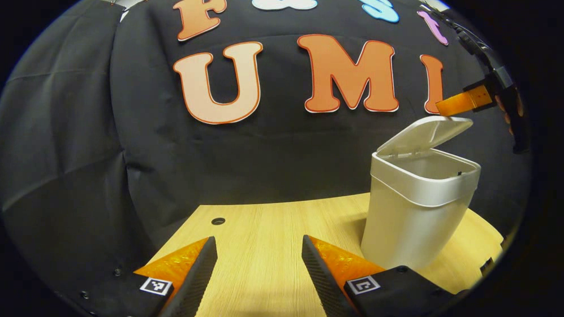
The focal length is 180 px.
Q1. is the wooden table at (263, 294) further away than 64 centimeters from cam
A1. No

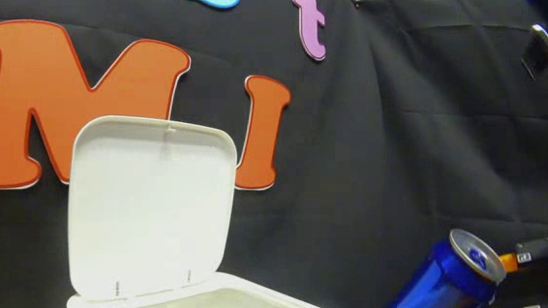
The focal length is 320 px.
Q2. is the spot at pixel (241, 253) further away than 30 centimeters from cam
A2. Yes

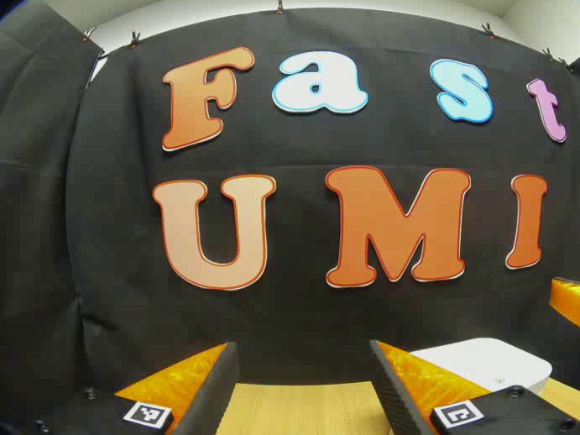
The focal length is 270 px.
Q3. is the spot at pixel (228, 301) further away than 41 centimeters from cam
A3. Yes

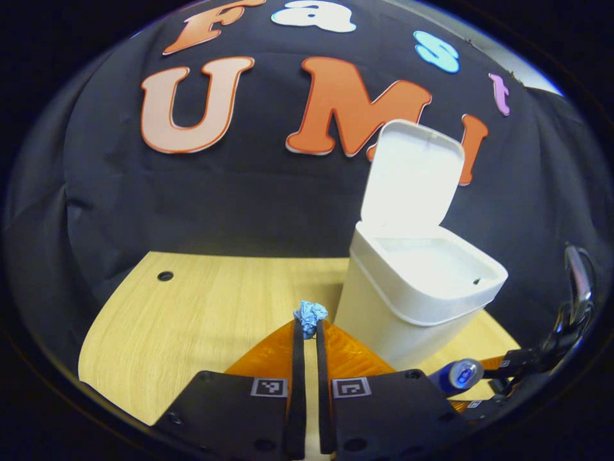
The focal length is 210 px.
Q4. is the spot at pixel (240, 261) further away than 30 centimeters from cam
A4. Yes

